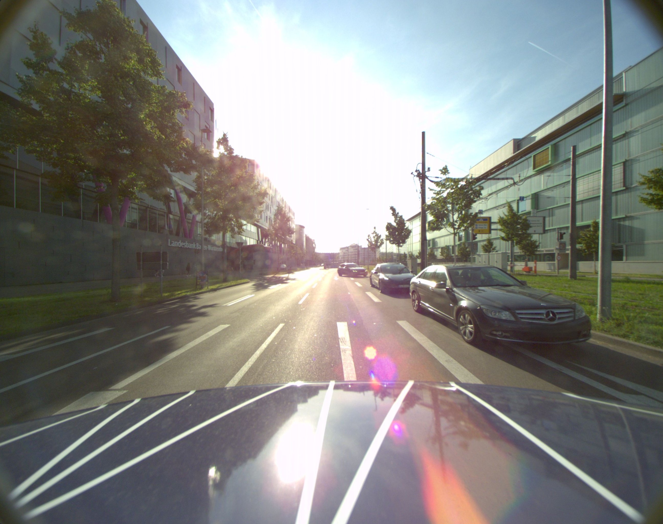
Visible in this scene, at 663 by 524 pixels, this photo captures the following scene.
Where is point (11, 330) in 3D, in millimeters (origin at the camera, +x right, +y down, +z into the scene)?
(-8297, 1711, 6011)

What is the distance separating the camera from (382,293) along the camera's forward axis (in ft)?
36.1

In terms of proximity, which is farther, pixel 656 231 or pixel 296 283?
pixel 656 231

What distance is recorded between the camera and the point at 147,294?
1291cm

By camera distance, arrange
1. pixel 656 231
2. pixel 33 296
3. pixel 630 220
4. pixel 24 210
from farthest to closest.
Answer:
1. pixel 630 220
2. pixel 656 231
3. pixel 24 210
4. pixel 33 296

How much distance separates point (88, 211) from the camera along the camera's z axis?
67.1 ft

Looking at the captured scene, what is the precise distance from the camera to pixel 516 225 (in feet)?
67.7

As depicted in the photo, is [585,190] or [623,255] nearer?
[623,255]

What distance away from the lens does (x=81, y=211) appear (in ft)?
65.3

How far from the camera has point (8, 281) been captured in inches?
558

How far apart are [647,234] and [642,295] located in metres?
31.5

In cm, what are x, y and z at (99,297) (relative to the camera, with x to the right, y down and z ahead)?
(-1149, 164, 1149)

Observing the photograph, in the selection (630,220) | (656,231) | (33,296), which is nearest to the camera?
(33,296)

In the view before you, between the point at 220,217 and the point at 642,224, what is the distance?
159 feet

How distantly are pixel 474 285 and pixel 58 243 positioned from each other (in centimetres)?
2580

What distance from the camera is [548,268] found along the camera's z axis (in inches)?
1431

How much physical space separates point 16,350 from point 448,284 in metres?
9.47

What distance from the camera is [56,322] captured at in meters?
6.87

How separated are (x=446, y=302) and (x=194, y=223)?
36.6 metres

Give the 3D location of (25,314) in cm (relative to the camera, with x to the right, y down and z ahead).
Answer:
(-1071, 173, 812)

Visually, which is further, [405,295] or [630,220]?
[630,220]

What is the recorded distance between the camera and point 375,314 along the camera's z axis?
741 cm

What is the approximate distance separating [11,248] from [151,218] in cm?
1360
